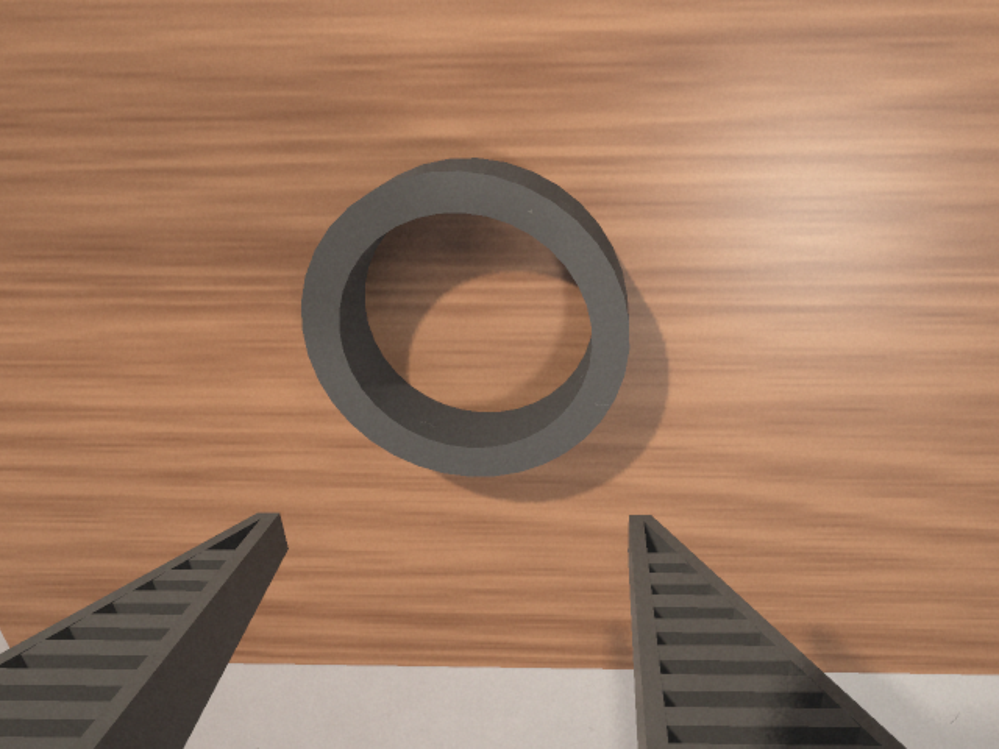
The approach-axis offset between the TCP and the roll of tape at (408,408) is 0.099 m.
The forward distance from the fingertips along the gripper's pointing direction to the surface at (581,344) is 0.111 m.
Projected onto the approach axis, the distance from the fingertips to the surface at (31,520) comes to 0.114 m.
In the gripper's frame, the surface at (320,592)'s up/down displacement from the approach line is 0.122 m down.
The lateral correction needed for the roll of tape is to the left.
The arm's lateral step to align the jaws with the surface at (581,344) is 0.021 m to the right.
